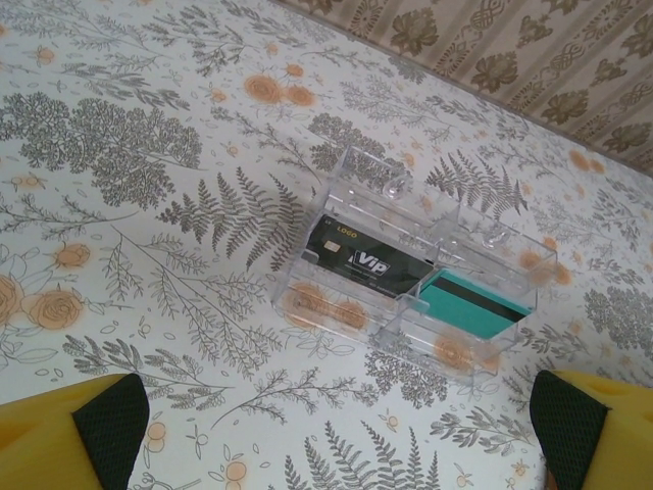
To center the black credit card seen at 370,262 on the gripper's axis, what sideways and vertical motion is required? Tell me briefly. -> You'd move 2.9 centimeters right and 7.5 centimeters down.
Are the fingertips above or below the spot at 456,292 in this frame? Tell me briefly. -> In the frame, the fingertips are below the spot at 456,292.
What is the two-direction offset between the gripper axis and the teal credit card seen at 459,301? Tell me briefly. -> Shift 10.3 centimeters right and 11.0 centimeters down.
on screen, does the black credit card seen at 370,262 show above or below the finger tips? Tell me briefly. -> The black credit card seen at 370,262 appears above the finger tips in the 2D image.
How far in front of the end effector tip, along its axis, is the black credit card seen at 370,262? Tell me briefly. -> Approx. 20.3 centimeters.
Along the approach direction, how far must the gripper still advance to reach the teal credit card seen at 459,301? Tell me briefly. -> About 20.2 centimeters, forward only.
